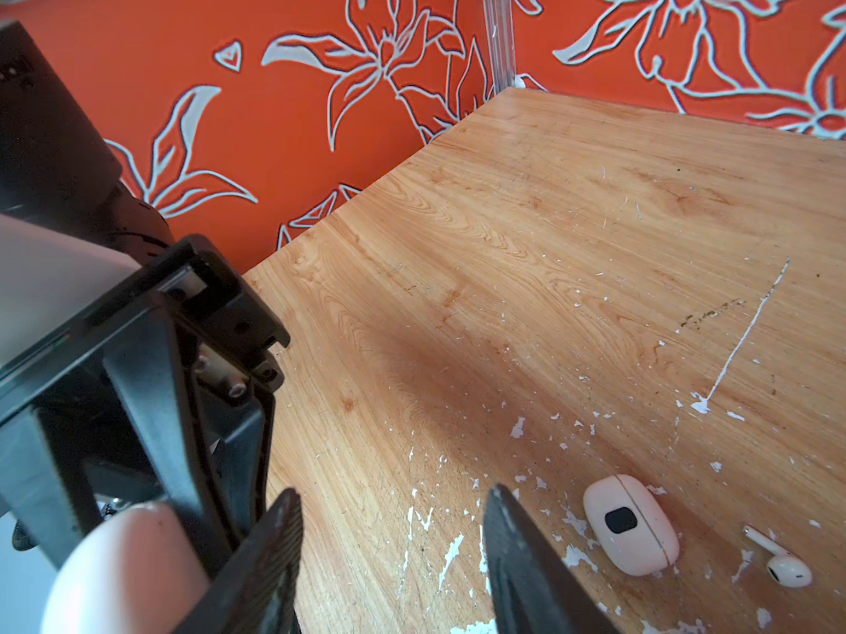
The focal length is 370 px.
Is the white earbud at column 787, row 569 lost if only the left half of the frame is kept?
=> Yes
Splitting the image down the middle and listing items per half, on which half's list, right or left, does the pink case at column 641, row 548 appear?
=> Right
